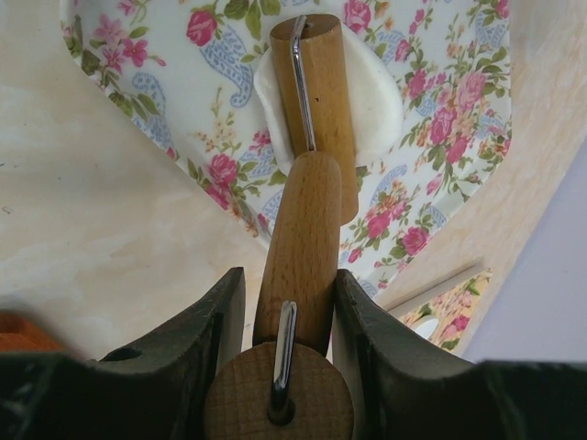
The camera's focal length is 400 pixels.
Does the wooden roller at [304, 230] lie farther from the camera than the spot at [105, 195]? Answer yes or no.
no
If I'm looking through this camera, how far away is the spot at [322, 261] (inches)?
5.2in
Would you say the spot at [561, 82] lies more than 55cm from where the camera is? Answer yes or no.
no
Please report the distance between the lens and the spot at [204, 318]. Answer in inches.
3.7in
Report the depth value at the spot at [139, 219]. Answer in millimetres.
189mm
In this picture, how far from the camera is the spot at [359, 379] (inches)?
3.1in
